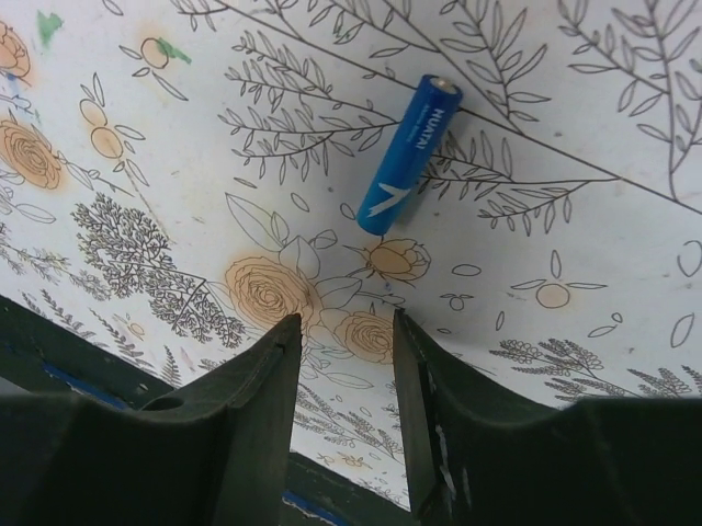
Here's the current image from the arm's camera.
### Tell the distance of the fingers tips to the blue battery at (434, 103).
Approx. 0.080 meters

